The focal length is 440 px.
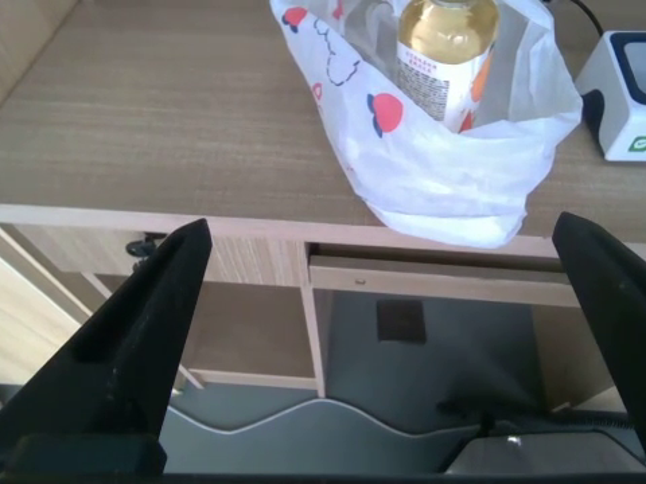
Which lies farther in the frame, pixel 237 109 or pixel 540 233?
pixel 237 109

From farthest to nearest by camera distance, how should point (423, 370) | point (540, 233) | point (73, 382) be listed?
1. point (423, 370)
2. point (540, 233)
3. point (73, 382)

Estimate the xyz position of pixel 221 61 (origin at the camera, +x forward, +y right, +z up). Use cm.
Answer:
(49.6, -11.3, 20.1)

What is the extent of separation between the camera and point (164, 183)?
39.6 centimetres

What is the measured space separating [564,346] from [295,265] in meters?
0.69

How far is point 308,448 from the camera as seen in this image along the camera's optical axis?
0.91m

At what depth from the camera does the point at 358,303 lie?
1105 millimetres

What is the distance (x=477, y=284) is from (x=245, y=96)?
0.32m

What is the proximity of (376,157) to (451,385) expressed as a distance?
80.5 cm

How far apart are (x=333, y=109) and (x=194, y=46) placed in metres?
0.27

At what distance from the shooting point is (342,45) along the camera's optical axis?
325 mm

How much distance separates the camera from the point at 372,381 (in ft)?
3.23

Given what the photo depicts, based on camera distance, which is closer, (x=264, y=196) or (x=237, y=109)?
(x=264, y=196)

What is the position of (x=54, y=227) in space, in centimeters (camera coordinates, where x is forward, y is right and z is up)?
(43.4, -26.1, 1.3)

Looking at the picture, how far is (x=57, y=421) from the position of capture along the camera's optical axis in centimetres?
6.9

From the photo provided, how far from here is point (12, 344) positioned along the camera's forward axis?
0.74 m

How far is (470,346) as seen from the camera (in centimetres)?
102.4

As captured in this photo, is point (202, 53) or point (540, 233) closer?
point (540, 233)

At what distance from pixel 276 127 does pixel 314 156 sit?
5.5cm

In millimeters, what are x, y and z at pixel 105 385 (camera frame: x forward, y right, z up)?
(75, -37, -25)

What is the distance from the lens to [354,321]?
1069 mm

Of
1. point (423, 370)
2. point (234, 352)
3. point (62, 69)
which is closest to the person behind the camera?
point (62, 69)

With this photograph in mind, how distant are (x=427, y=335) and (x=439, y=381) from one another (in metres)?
0.11
